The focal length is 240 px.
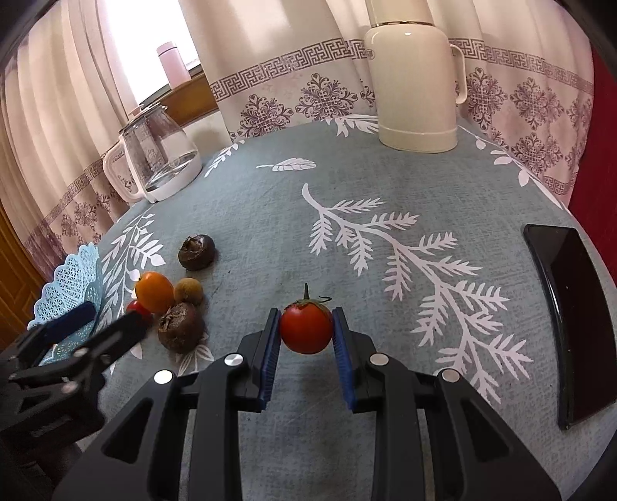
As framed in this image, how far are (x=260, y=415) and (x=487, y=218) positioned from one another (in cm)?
22.8

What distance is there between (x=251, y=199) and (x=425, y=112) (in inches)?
9.78

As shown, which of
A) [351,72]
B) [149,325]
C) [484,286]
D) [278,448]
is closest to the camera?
[278,448]

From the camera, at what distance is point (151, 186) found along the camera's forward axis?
40.4 centimetres

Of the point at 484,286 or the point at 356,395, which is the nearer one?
the point at 356,395

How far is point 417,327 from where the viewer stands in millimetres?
125

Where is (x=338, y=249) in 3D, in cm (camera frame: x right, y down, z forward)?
(2.5, -0.3, 18.5)

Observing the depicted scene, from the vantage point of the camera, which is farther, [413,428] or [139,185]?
[139,185]

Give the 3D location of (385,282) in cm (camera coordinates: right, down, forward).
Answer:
(5.2, 1.9, 15.2)

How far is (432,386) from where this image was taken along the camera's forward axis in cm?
6.4

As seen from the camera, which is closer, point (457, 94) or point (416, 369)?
point (416, 369)

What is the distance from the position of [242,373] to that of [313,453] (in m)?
0.069

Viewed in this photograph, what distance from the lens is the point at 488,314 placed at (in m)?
0.113

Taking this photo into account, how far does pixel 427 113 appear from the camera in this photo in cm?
23.3

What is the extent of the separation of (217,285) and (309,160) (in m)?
0.212

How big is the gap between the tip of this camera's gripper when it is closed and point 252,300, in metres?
0.062

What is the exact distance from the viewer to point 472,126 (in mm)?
303

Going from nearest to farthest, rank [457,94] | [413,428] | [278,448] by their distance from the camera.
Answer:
[413,428]
[278,448]
[457,94]

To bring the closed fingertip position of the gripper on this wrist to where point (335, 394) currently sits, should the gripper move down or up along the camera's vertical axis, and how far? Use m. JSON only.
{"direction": "down", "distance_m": 0.039}

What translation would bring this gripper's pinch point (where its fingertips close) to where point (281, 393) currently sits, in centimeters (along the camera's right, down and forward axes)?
(-1.5, 4.4, -1.0)

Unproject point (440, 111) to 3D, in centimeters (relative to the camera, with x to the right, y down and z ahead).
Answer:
(17.1, -18.3, 22.8)

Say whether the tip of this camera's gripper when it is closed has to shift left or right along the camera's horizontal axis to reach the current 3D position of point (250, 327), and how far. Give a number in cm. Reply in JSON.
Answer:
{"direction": "left", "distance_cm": 4.0}

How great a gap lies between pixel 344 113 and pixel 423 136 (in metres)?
0.278

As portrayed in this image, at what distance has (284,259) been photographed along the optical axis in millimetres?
194

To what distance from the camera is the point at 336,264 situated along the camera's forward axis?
175 mm

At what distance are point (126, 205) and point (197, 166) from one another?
0.486 meters

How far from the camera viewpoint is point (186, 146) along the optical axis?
0.419 m
